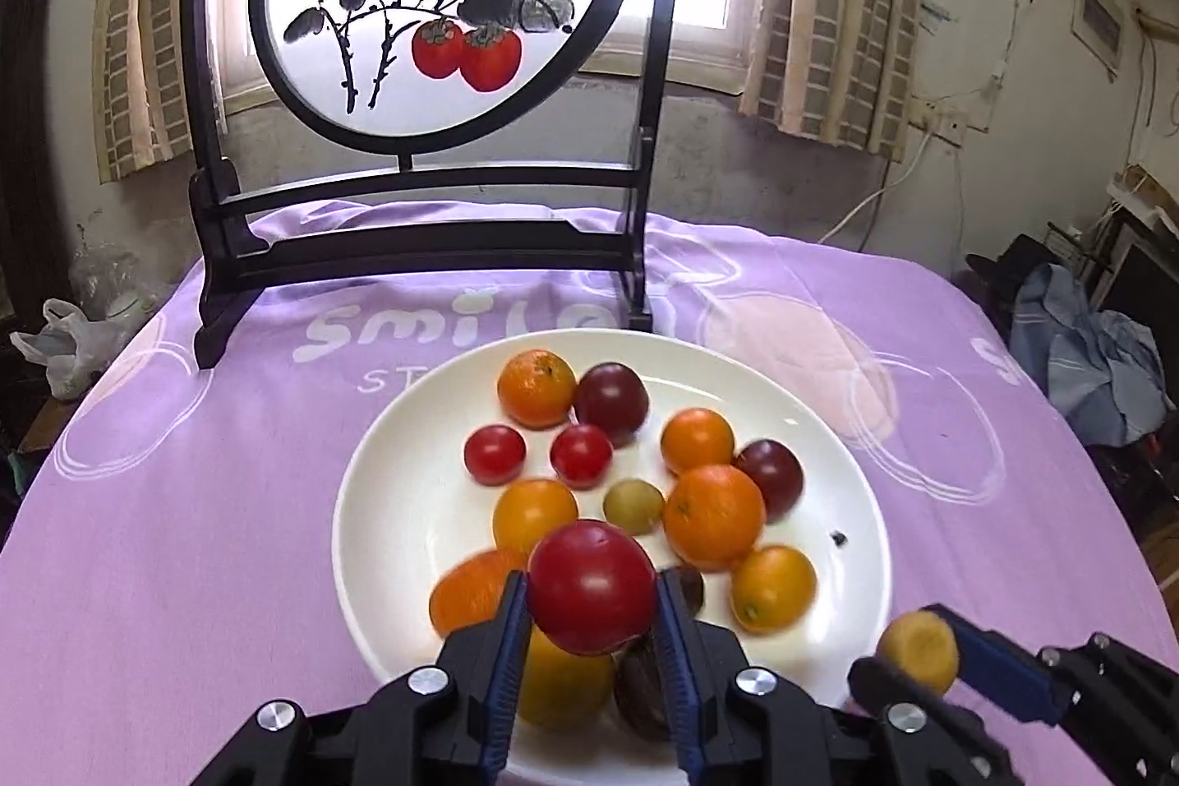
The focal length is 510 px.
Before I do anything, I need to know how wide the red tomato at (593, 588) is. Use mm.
28 mm
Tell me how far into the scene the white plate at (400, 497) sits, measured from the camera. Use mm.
230 mm
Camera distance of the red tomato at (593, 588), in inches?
4.2 in
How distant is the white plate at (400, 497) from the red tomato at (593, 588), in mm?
154 mm
